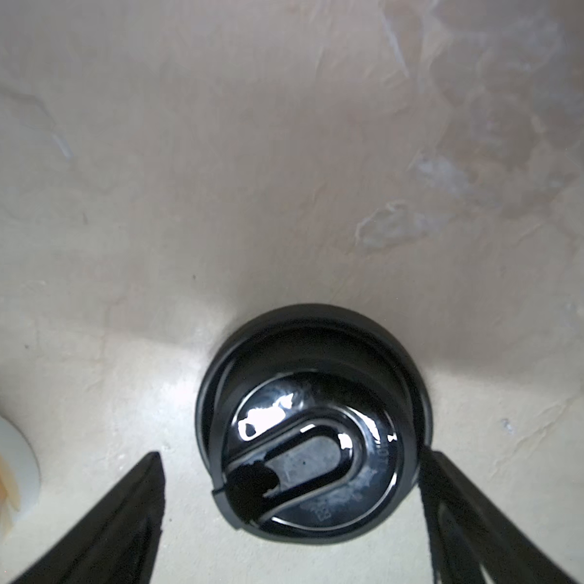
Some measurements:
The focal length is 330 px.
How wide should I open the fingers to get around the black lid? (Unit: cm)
9.1

